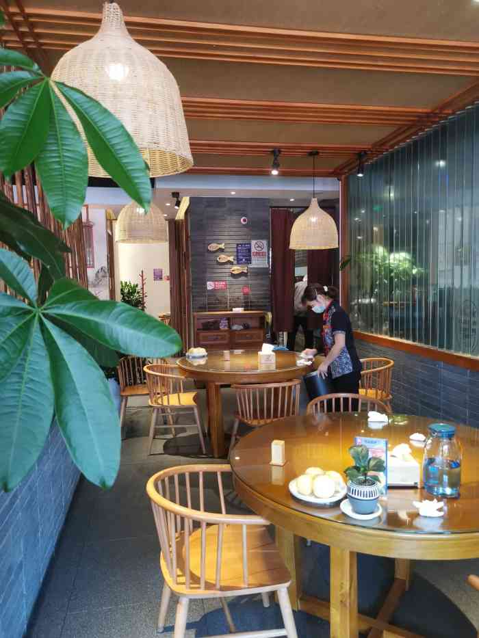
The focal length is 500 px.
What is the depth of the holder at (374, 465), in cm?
160.6
